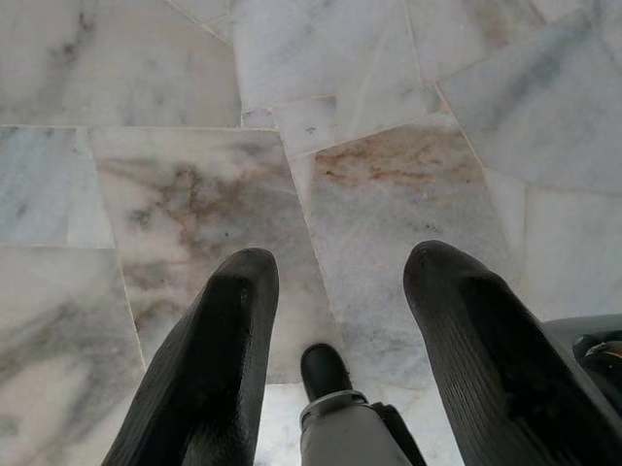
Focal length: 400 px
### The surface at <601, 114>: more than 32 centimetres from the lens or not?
Yes

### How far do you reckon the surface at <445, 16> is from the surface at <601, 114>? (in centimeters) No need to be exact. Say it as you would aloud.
Thirty-four centimetres

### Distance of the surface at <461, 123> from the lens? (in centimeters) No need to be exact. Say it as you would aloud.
Seventy-one centimetres

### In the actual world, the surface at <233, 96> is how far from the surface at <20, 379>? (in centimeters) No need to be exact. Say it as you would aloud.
Fifty-nine centimetres

